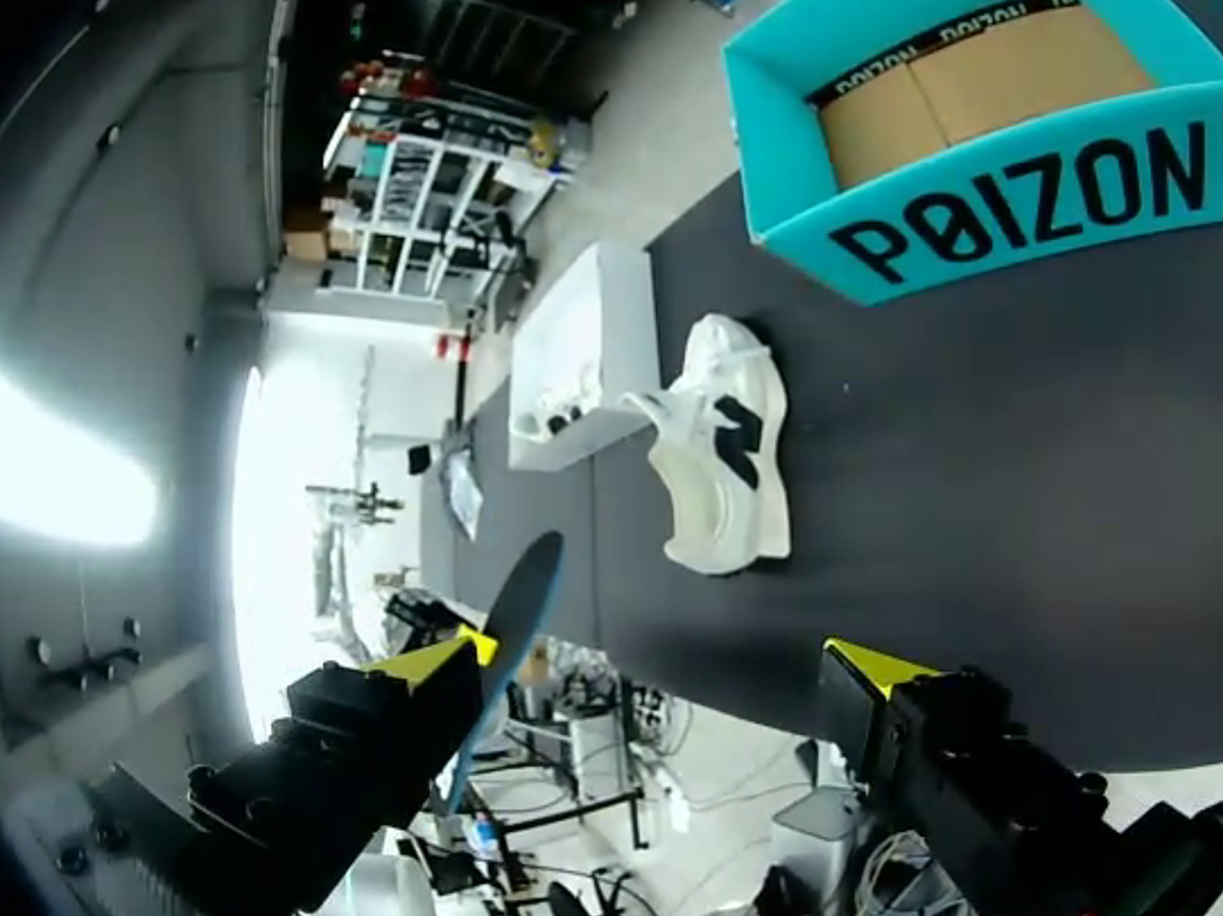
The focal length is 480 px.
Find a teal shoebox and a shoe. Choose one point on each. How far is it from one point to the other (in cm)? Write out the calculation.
Teal shoebox: pixel (952, 227), depth ≈ 25.6 cm
Shoe: pixel (717, 419), depth ≈ 47.1 cm
Difference in the image plane ≈ 19.0 cm
Depth difference = 47.1 − 25.6 = 21.5 cm
Total distance = √(difference in the image plane² + depth difference²) = √(19.0² + 21.5²) = 28.7 cm
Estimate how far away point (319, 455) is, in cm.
386.0
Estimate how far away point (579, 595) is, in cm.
86.8
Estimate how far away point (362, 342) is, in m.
4.244
